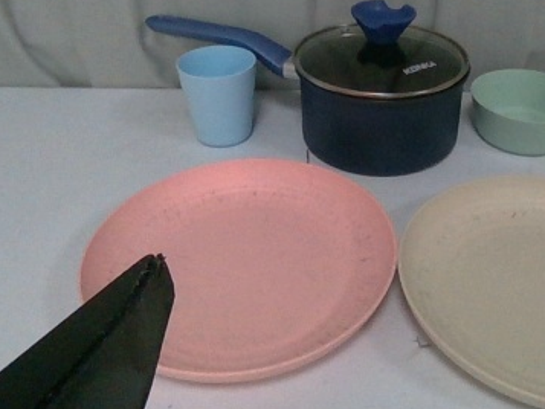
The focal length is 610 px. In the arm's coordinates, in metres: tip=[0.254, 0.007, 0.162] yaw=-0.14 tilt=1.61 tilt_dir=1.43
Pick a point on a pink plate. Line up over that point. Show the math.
Pink plate: at (241, 263)
Going straight down, the gripper lands: below the image
Gap right in the image ≈ -0.083 m
Gap up in the image ≈ 0.285 m
Image right, in the arm's axes = (cos(yaw), sin(yaw)) = (cos(-0.14), sin(-0.14)) = (0.990, -0.140)
Image up, in the arm's axes = (-sin(yaw), cos(yaw)) = (0.140, 0.990)
Move = gap right × image right + gap up × image up = -0.083 × (0.990, -0.140) + 0.285 × (0.140, 0.990) = (-0.042, 0.294) m
Target = tip + move = (0.254, 0.007) + (-0.042, 0.294) = (0.212, 0.301) m
Length of the move = √((-0.042)² + 0.294²) = 0.297 m
Lined up before the move (within 0.02 m)? 0.297 ≥ 0.02, so no
